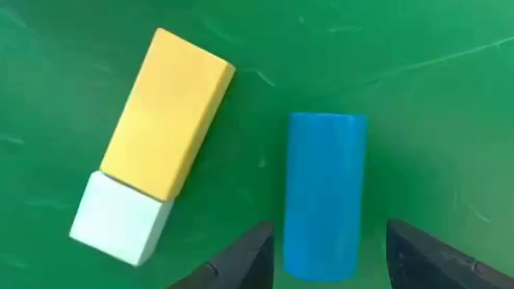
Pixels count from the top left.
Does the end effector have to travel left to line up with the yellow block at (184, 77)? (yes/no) Yes
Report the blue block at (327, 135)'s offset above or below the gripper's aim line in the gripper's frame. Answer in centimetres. Up by 3 centimetres
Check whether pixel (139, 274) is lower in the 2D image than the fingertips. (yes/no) Yes
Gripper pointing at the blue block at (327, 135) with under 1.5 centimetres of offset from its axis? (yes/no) No
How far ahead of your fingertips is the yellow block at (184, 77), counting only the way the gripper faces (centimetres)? 4 centimetres
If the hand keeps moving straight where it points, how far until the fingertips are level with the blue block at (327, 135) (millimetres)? 24 millimetres
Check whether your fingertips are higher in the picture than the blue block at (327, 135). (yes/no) No
